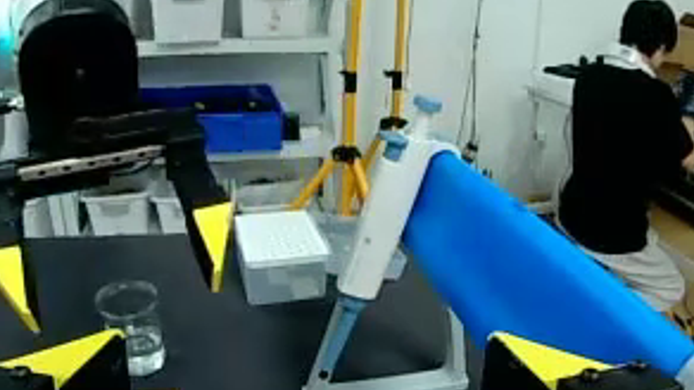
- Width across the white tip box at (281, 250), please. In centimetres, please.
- Roughly 11.0 cm.
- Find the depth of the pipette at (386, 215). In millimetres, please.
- Roughly 322 mm.
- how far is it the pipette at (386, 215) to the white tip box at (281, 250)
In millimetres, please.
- Roughly 305 mm.
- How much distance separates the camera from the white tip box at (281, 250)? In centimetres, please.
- Roughly 60.6 cm.
